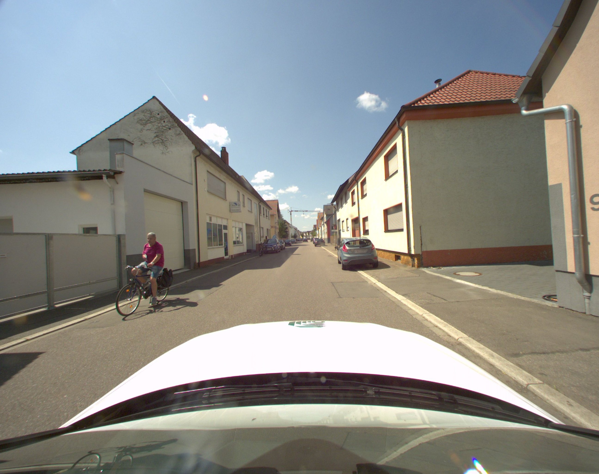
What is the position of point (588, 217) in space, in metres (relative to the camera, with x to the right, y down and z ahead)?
(4.55, -0.29, 3.58)

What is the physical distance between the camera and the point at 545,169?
4160 millimetres

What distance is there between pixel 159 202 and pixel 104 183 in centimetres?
252

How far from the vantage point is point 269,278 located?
336 inches

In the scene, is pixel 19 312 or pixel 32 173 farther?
pixel 32 173

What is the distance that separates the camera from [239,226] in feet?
72.5

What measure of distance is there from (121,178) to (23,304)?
15.0 ft

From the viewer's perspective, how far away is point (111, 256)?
749 cm

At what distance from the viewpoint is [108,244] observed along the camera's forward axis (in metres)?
7.38

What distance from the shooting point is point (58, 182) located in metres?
8.25

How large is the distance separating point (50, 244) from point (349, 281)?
8.45 m

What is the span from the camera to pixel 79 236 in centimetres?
650

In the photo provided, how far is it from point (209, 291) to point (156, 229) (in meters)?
5.33

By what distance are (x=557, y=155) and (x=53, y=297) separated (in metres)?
11.5

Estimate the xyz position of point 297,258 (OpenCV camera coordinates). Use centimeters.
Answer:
(-49, 170, 1711)

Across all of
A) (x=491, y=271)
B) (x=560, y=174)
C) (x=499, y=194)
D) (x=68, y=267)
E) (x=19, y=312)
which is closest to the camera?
(x=560, y=174)

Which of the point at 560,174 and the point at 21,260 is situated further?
the point at 21,260

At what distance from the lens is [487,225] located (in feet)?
30.0

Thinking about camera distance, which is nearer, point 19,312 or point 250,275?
point 19,312

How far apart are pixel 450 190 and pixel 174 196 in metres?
12.6

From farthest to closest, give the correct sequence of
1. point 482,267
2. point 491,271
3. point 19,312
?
point 482,267
point 491,271
point 19,312

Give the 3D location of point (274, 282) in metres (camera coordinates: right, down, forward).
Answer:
(-1.00, 1.59, 7.79)

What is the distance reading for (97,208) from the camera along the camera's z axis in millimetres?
7998
